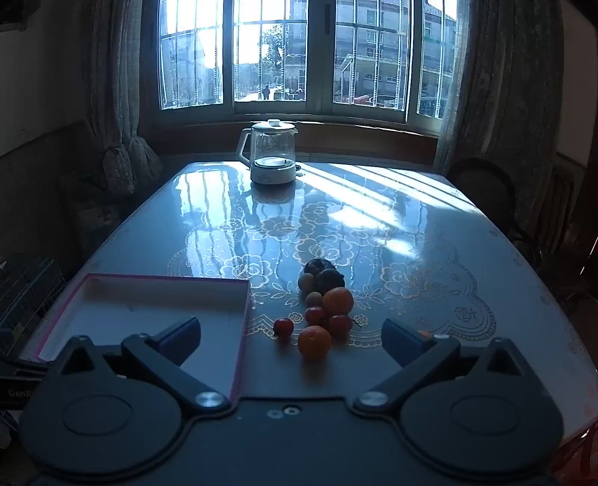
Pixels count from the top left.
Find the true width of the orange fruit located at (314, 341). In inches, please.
Somewhere near 1.5 inches.
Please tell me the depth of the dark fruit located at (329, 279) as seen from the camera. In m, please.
The depth is 0.387 meters.
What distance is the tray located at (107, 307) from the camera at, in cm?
35.6 centimeters or so.
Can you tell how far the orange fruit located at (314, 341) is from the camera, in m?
Roughly 0.301 meters.
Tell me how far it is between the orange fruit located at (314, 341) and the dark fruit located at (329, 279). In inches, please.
Roughly 4.3 inches.
